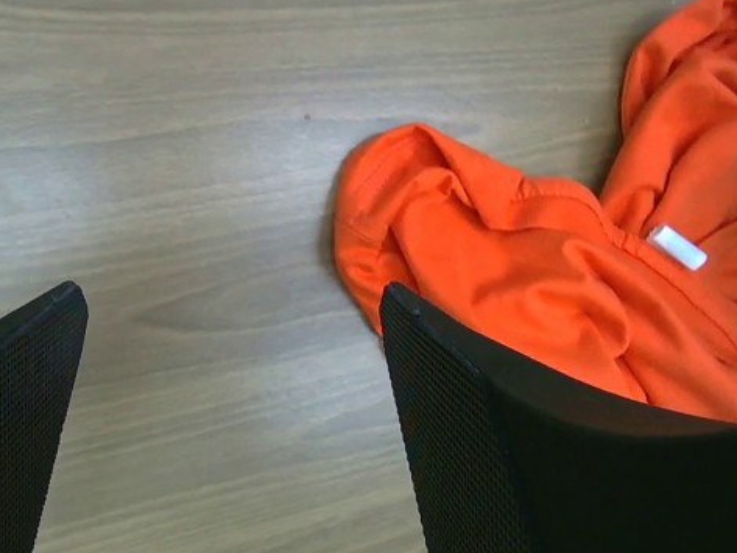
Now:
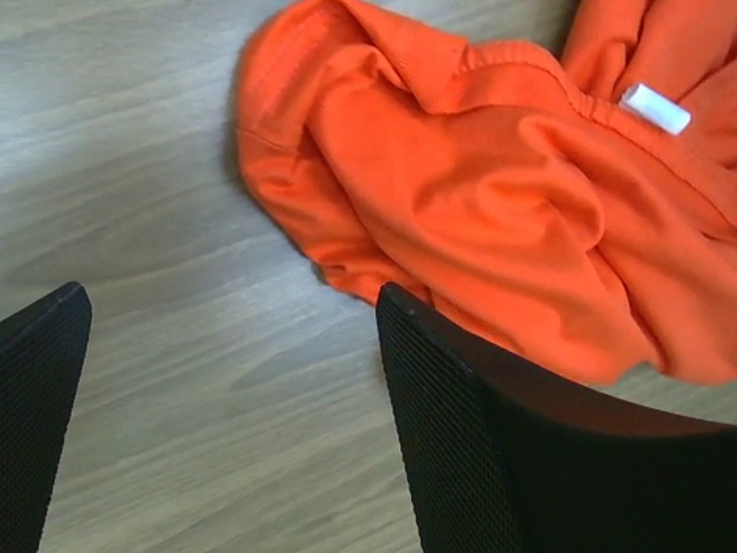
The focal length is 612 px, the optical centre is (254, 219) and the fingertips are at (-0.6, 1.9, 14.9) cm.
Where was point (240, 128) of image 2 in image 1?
[339, 221]
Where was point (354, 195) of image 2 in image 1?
[423, 286]
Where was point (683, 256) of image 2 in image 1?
[698, 374]
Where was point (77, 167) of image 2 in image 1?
[206, 236]
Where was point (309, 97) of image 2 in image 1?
[397, 204]
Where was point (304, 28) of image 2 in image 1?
[395, 150]
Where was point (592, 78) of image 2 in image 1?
[625, 216]
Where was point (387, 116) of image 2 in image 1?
[455, 226]
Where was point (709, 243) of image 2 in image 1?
[722, 367]
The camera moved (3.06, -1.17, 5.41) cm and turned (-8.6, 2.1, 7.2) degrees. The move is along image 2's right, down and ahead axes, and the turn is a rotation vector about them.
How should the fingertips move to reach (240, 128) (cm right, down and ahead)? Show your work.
Same point in image 1: (339, 221)
Lens distortion: small
Without the rotation = (339, 221) rotated by (8.6, -2.1, -7.2) degrees = (311, 120)
Disparity in x = 311 − 240 = 71 px
Pixels from centre = 311 − 254 = 57 px
Depth = (focal length × move right − pixels from centre × move ahead) ÷ disparity = (612 × 3.06 − 57 × 5.41) ÷ 71 = (1872.72 − 308.37) ÷ 71 = 1564.35 ÷ 71 = 22.0 cm
Right of the camera = (x − centre x) × depth ÷ focal length = (240 − 254) × 22.0 ÷ 612 = -0.5 cm
Down from the camera = (y − centre y) × depth ÷ focal length = (128 − 219) × 22.0 ÷ 612 = -3.3 cm
Offset = (right, down, depth) − fingertips = (-0.5, -3.3, 22.0) − (-0.6, 1.9, 14.9) = (0.1, -5.2, 7.1) cm
Is that point where the fingertips would close? no
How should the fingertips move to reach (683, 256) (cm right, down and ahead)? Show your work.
Same point in image 1: (698, 374)
Lens distortion: small
Without the rotation = (698, 374) rotated by (8.6, -2.1, -7.2) degrees = (666, 224)
Disparity in y = 224 − 256 = -32 px
Pixels from centre = 224 − 219 = 5 px
Depth = (focal length × move down − pixels from centre × move ahead) ÷ disparity = (612 × (-1.17) − 5 × 5.41) ÷ (-32) = (-716.04 − 27.05) ÷ (-32) = -743.09 ÷ (-32) = 23.2 cm
Right of the camera ≈ 16.5 cm
Down from the camera ≈ 1.4 cm
Offset = (right, down, depth) − fingertips = (16.5, 1.4, 23.2) − (-0.6, 1.9, 14.9) = (17.1, -0.5, 8.3) cm
Is that point where the fingertips would close? no
